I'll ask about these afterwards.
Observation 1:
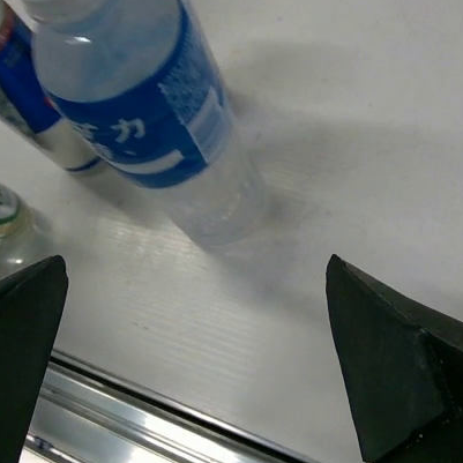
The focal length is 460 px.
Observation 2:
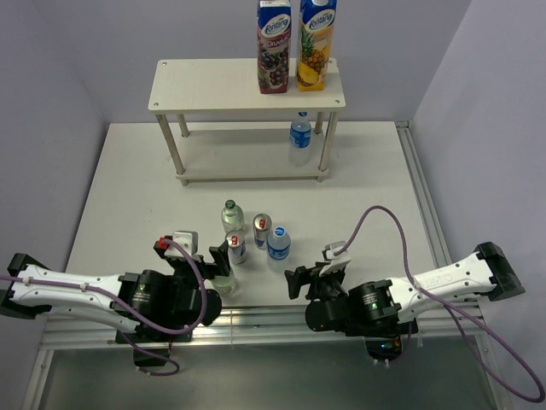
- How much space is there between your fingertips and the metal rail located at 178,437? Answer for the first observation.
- Looks like 0.157 metres.
